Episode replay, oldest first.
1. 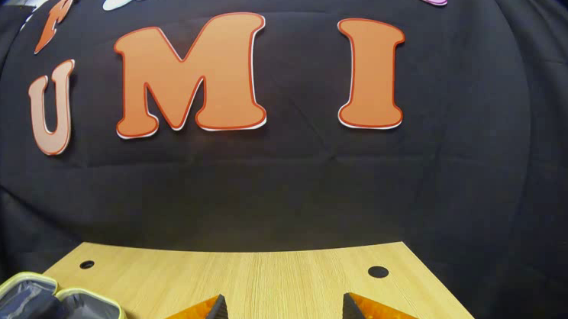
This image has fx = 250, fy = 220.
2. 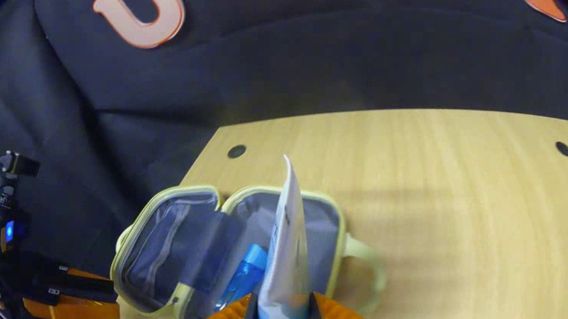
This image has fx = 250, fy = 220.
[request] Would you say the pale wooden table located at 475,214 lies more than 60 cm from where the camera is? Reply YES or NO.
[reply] NO.
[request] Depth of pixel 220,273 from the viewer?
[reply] About 36.7 cm.
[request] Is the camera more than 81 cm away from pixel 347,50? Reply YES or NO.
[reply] NO.
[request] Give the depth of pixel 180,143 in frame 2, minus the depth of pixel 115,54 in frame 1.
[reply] 25.7 cm.
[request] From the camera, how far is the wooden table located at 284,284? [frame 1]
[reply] About 46.6 cm.
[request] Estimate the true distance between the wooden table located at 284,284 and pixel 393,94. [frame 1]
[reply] About 53.6 cm.
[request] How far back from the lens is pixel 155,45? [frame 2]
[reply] About 43.7 cm.
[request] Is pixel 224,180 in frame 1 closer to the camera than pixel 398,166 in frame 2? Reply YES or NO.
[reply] NO.
